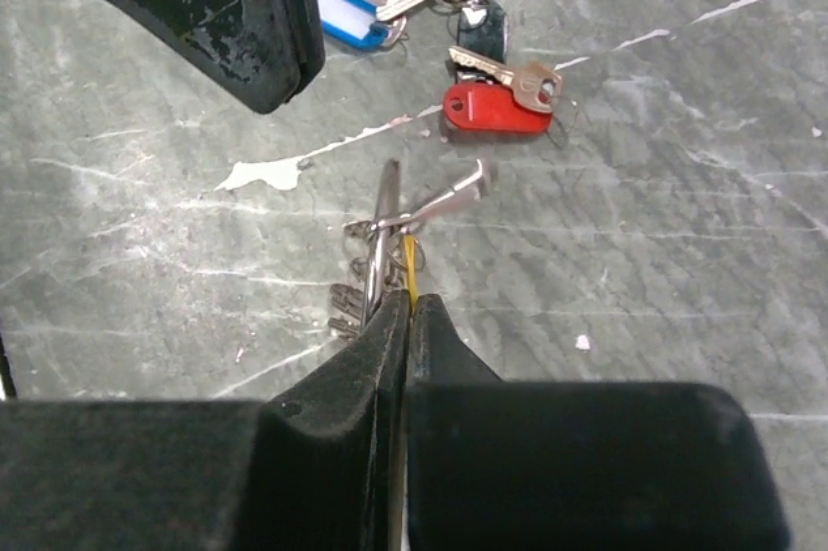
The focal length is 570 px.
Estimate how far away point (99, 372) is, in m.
0.23
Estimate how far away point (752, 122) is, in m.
0.25
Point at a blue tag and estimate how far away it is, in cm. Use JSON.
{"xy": [349, 21], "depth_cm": 25.0}
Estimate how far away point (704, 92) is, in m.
0.26
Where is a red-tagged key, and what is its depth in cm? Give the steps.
Location: (479, 106)
Edge pixels: (443, 105), (529, 110)
Apparent size = √((529 − 443)² + (110 − 105)²) = 86 px
Actual size ≈ 3.8 cm
Depth = focal length × actual size / apparent size = 570 × 3.8 / 86 = 25.2 cm
